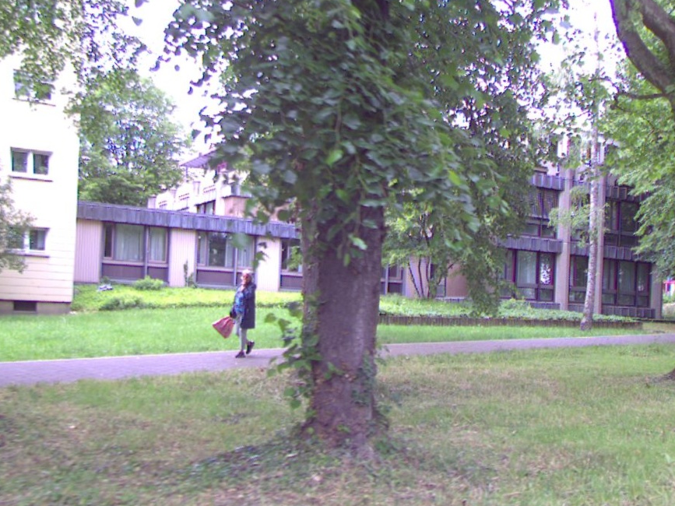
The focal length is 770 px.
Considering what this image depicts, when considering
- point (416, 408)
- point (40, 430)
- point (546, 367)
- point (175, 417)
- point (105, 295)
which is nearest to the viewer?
point (40, 430)

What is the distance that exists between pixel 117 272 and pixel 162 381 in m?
23.5

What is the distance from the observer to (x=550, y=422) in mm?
8573

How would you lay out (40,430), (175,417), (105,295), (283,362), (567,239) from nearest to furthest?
1. (283,362)
2. (40,430)
3. (175,417)
4. (105,295)
5. (567,239)

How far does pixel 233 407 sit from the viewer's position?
29.8 ft

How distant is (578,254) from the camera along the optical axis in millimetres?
41151

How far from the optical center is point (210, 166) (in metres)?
6.21

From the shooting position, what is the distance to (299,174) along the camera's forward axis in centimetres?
482

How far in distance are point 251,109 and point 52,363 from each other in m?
9.19

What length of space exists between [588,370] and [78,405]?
9.78 meters

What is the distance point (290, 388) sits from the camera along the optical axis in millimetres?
6125

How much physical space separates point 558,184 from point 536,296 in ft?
18.7

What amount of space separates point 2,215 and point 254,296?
38.6ft

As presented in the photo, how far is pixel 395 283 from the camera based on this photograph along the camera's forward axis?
40911mm

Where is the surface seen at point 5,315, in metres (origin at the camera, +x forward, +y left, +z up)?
(23.99, 10.46, -1.91)

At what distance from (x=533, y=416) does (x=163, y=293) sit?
24.2 m

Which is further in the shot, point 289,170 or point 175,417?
point 175,417

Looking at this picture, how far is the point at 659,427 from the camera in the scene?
28.0 feet

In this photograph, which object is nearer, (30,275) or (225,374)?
(225,374)

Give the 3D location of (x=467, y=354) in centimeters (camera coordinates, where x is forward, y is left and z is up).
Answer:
(1700, -286, -215)

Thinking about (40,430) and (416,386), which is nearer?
(40,430)

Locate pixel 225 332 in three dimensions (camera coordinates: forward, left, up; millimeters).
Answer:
(15743, 2310, -1584)

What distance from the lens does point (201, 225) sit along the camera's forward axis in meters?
35.2
